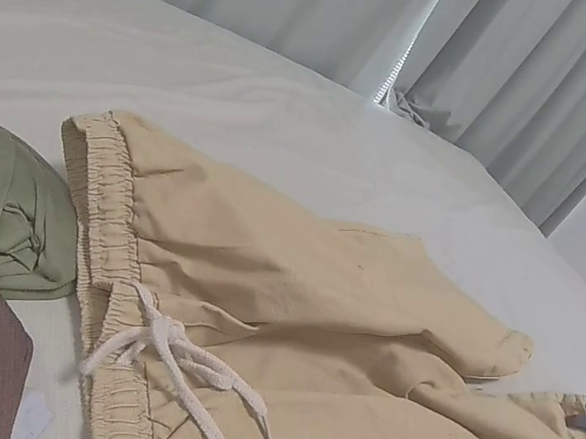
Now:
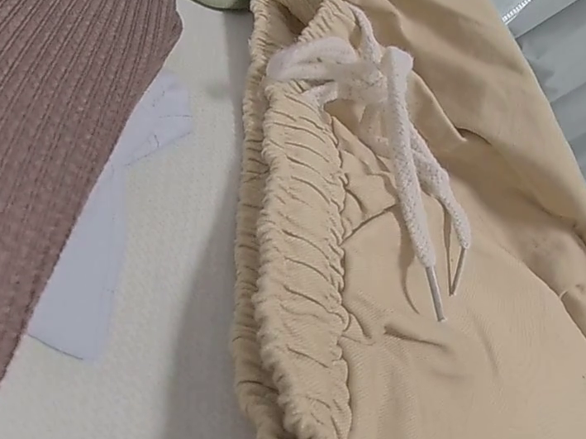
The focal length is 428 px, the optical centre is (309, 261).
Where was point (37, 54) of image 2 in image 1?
out of view
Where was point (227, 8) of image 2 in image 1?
[67, 294]
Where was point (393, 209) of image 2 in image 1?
[189, 418]
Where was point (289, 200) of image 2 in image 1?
out of view
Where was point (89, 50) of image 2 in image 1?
out of view
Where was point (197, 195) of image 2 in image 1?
out of view
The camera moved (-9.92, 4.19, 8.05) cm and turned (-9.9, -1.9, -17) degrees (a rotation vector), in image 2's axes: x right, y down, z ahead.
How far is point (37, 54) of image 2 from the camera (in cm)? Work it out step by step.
In image 1: out of view, so can't triangulate
Estimated depth ≈ 6.3 cm
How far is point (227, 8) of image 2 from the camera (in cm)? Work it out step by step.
In image 1: (67, 294)
Lens distortion: too large to triangulate
Estimated depth ≈ 16.1 cm
